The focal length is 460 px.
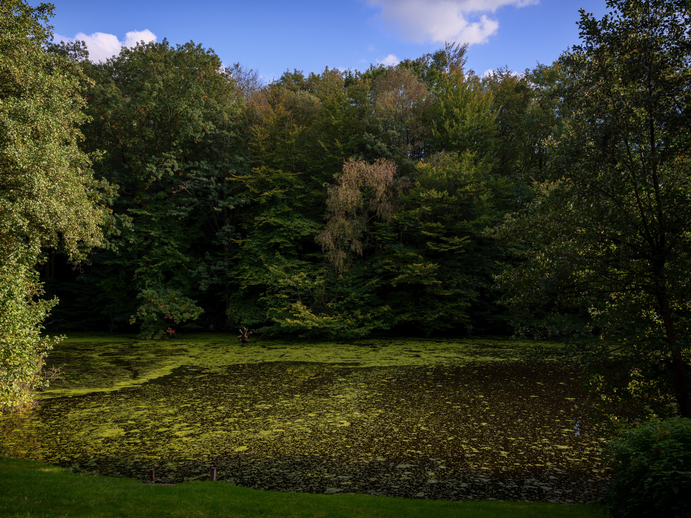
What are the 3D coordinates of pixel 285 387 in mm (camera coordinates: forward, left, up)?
(14225, 1886, -4037)

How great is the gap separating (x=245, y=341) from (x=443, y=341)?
10.6 metres

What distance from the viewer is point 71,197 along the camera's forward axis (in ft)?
44.8

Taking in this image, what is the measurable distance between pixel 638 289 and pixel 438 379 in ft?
28.9

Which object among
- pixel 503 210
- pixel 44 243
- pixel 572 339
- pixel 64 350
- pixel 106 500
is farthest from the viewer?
pixel 503 210

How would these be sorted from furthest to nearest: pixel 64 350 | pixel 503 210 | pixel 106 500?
pixel 503 210, pixel 64 350, pixel 106 500

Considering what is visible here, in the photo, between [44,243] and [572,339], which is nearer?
[572,339]

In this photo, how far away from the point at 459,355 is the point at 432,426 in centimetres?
993

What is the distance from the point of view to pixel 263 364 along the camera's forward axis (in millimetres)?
18211

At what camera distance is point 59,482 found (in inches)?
254

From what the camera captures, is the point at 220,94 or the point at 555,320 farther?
the point at 220,94

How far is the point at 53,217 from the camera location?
1132cm

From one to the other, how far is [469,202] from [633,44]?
18.9 metres

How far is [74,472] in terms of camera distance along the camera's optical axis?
758cm

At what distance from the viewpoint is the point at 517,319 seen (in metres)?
8.26

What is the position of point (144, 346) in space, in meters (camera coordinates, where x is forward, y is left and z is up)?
(22.50, 10.13, -4.40)

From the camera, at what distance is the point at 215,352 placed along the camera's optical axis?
68.7 ft

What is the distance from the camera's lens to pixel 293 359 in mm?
19488

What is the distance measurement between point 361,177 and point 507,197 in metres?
9.39

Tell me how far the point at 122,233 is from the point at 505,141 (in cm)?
2573

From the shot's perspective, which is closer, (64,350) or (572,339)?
(572,339)

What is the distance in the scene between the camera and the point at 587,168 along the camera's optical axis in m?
7.67

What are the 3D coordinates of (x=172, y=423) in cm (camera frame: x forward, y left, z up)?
(1038, 401, -381)
